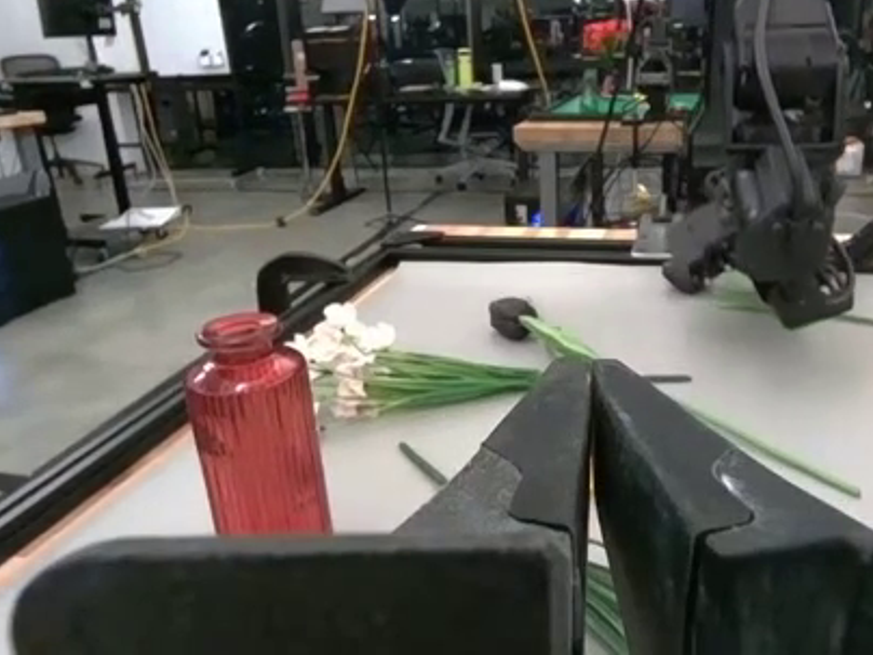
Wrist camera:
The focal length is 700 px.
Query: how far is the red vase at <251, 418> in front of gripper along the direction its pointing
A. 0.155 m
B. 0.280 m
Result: A
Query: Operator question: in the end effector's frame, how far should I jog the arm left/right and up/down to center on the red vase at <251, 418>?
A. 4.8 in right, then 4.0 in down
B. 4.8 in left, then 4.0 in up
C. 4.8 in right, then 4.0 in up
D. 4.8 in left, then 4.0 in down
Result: D
